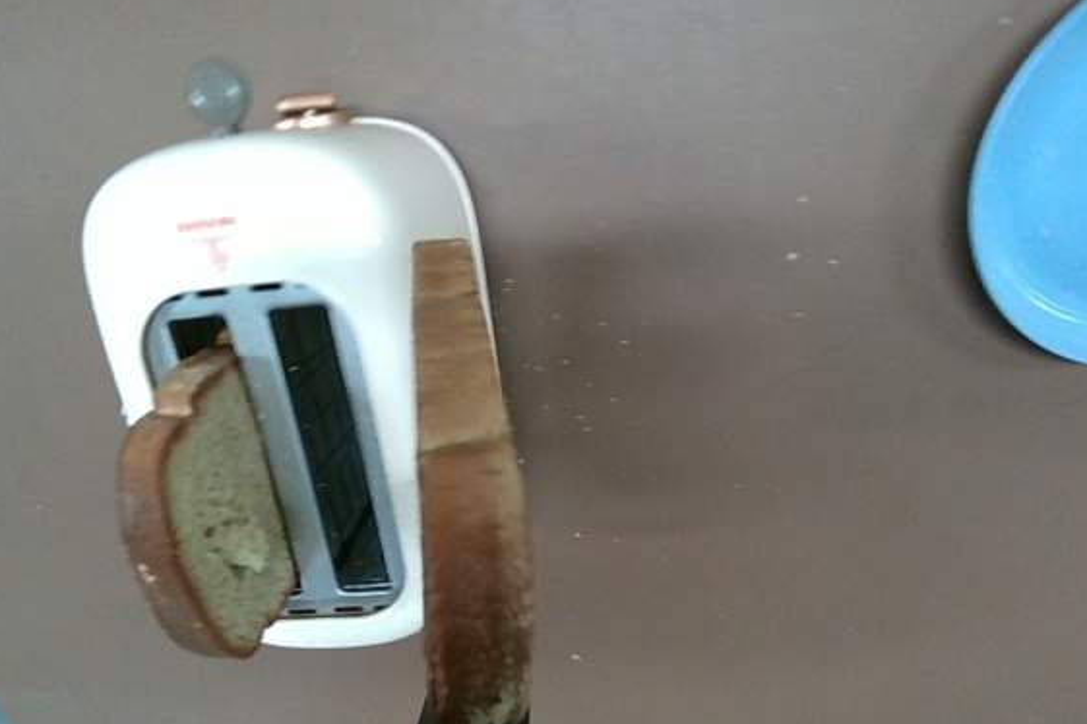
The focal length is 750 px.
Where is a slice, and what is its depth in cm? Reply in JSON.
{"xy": [204, 539], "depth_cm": 26.3}
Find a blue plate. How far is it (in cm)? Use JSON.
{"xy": [1053, 190], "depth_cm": 37.9}
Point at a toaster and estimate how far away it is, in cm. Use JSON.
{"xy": [270, 239], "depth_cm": 26.5}
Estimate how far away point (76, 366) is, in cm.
47.4
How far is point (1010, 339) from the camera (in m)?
0.417
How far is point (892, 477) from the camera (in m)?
0.457
